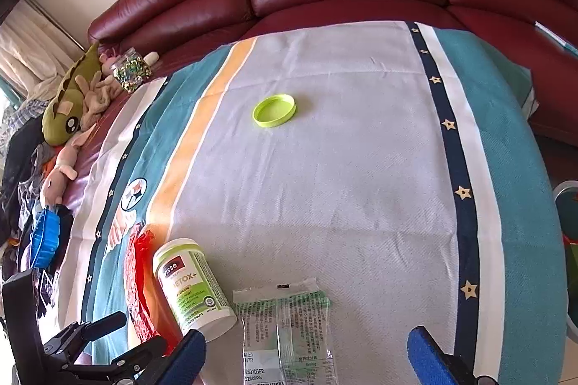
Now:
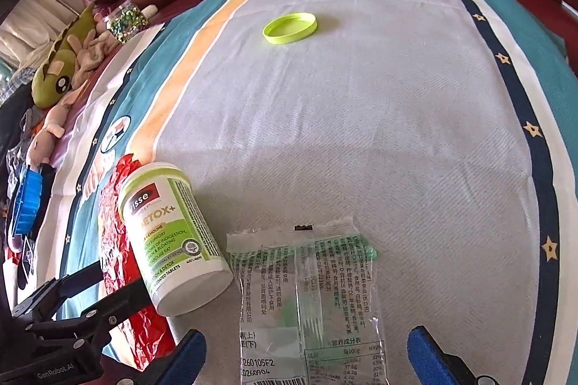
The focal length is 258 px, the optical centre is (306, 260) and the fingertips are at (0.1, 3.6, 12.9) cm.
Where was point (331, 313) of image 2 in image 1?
[298, 341]
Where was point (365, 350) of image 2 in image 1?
[320, 364]
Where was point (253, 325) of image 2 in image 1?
[251, 348]
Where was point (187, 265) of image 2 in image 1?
[207, 313]
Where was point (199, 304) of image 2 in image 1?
[214, 337]
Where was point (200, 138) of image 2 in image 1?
[208, 213]
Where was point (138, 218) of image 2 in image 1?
[171, 281]
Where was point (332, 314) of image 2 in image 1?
[299, 342]
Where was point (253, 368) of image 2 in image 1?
[252, 375]
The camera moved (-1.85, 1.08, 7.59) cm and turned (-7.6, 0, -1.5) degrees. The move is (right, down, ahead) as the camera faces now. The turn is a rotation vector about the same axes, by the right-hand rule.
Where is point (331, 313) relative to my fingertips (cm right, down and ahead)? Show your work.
Same point in image 1: (298, 341)
Lens distortion: small
Without the rotation = (298, 341) rotated by (7.6, 0, 1.5) degrees = (297, 304)
Disparity in x = 297 - 331 = -34 px
Pixels from centre = 297 - 306 = -9 px
Depth = (focal length * move right - pixels from centre * move ahead) / disparity = (258 * (-1.85) - (-9) * 7.59) / (-34) = (-477.3 - (-68.31)) / (-34) = -408.99 / (-34) = 12.0 cm
Right of the camera = (x - centre x) * depth / focal length = (331 - 306) * 12.0 / 258 = 1.2 cm
Down from the camera = (y - centre y) * depth / focal length = (313 - 260) * 12.0 / 258 = 2.5 cm
From the fingertips = (right, down, depth) - fingertips = (1.2, 2.5, 12.0) - (0.1, 3.6, 12.9) = (1.1, -1.1, -0.9) cm
Between the fingers? maybe
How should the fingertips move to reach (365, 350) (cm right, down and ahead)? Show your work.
Same point in image 1: (320, 364)
Lens distortion: small
Without the rotation = (320, 364) rotated by (7.6, 0, 1.5) degrees = (317, 326)
Disparity in x = 317 - 365 = -48 px
Pixels from centre = 317 - 306 = 11 px
Depth = (focal length * move right - pixels from centre * move ahead) / disparity = (258 * (-1.85) - 11 * 7.59) / (-48) = (-477.3 - 83.49) / (-48) = -560.79 / (-48) = 11.7 cm
Right of the camera ≈ 2.8 cm
Down from the camera ≈ 4.3 cm
From the fingertips = (right, down, depth) - fingertips = (2.8, 4.3, 11.7) - (0.1, 3.6, 12.9) = (2.7, 0.7, -1.2) cm
Between the fingers? maybe
